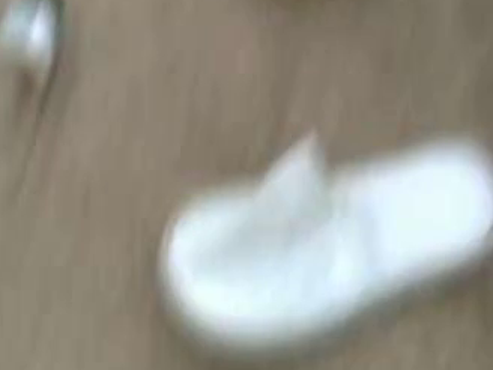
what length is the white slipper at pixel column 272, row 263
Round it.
26 centimeters
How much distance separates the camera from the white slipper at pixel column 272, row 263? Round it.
51 centimeters
